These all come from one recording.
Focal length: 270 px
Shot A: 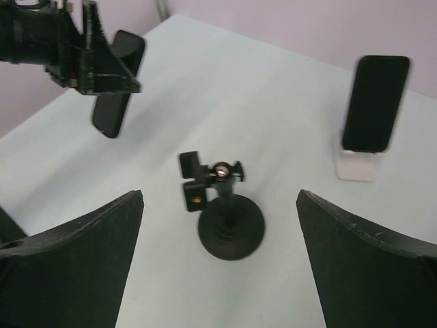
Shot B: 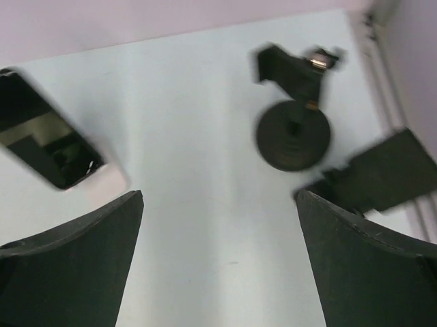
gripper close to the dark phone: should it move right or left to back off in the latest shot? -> right
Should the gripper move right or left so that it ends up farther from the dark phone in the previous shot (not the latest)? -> left
